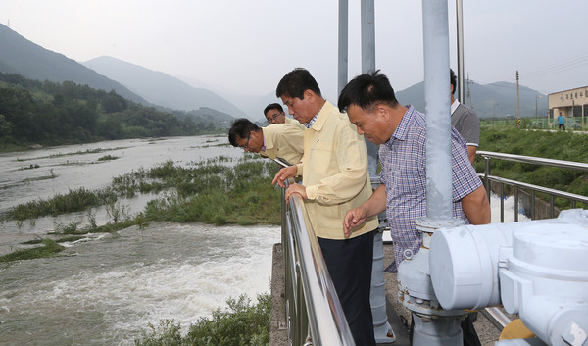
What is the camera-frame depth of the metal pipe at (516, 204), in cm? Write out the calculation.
Edges: (516, 186), (516, 221)
Actual size parallel to the image plane ≈ 27.9 cm
Apparent size = 221 - 186 = 35 px
Focal length ≈ 430 px
Depth = focal length · actual size / apparent size = 430 · 27.9 / 35 = 342.8 cm
